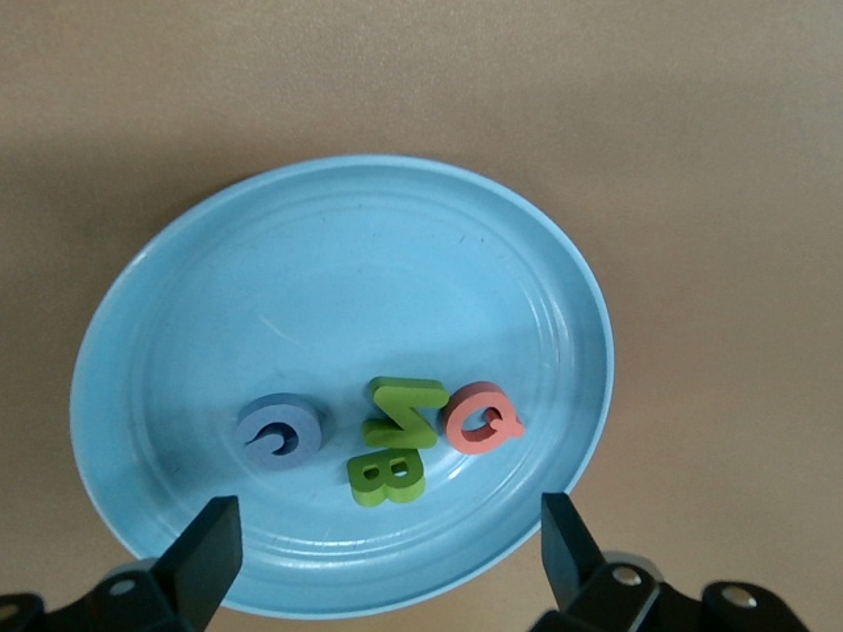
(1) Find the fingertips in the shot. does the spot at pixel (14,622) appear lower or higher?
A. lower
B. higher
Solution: A.
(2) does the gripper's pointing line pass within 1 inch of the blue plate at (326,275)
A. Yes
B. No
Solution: B.
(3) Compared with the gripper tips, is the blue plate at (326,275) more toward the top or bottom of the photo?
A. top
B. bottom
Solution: A.
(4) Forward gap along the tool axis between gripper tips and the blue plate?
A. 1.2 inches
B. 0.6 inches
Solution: A.
